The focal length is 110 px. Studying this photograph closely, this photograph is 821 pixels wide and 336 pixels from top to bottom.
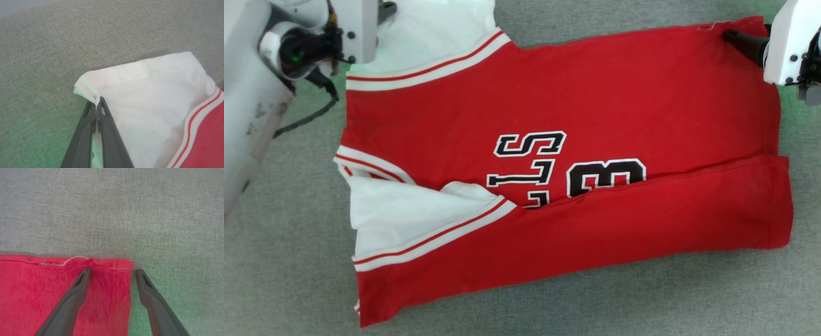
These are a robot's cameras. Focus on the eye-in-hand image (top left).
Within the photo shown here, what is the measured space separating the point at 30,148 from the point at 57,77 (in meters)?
0.066

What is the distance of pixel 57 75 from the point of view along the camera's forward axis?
0.101 metres

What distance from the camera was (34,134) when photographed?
9.1 centimetres

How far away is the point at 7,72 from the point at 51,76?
0.127 ft

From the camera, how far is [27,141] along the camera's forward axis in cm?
9.0

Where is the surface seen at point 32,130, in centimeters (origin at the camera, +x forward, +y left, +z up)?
(9.1, 6.8, -4.0)

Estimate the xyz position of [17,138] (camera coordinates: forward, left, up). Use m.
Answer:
(0.089, 0.080, -0.047)

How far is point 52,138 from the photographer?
94mm

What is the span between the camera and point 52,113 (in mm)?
96

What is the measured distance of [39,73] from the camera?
0.320 feet

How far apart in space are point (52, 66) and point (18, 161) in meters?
0.088

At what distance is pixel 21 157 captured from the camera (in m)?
0.089

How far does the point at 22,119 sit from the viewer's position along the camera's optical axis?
9.0 cm

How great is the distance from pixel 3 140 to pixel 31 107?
0.116ft

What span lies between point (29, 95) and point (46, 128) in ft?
0.107

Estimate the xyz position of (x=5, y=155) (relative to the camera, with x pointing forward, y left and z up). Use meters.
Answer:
(0.085, 0.090, -0.062)

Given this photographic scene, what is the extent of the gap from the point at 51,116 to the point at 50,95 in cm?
1.8

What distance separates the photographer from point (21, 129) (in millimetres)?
90
